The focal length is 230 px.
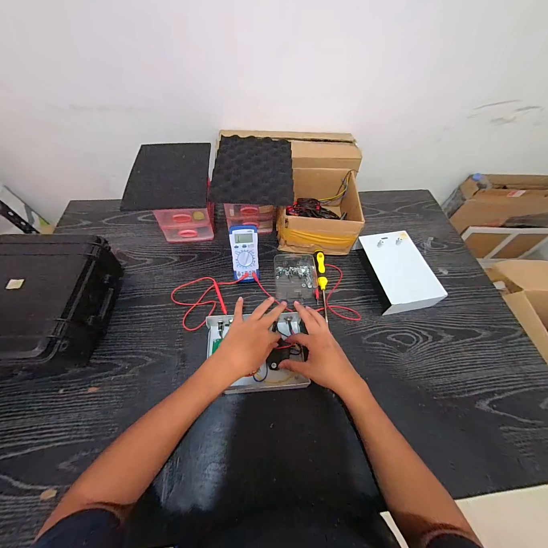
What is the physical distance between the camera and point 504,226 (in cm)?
143.3

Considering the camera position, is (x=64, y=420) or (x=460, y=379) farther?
(x=460, y=379)

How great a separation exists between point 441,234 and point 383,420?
0.59 meters

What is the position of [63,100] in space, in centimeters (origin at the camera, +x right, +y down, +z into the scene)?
(-99.6, -82.1, 109.3)

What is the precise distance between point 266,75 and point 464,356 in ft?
4.85

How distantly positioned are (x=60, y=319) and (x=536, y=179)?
203.2 cm

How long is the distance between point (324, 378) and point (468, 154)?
1.97 metres

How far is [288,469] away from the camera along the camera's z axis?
1.332 feet

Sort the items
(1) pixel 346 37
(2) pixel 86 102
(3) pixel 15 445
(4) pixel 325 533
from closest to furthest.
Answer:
(4) pixel 325 533
(3) pixel 15 445
(2) pixel 86 102
(1) pixel 346 37

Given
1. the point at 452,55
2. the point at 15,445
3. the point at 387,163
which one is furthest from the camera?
the point at 387,163

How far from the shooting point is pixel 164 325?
53.3 centimetres

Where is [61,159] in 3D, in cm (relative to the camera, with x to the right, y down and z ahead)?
(-110.5, -59.5, 120.1)

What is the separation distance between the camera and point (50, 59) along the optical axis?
998 millimetres

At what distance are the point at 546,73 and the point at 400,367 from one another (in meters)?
1.71

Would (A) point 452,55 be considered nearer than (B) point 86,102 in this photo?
No

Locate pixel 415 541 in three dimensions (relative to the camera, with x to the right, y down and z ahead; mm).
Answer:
(189, 358, 308)

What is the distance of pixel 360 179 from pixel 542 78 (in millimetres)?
1197

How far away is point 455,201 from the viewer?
129.8 centimetres

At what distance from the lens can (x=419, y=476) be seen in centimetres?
35.2

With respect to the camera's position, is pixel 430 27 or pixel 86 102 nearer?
pixel 86 102

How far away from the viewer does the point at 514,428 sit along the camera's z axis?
46.0cm

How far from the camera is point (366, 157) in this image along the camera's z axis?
86.92 inches

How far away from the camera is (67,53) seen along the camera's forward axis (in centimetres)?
100.8
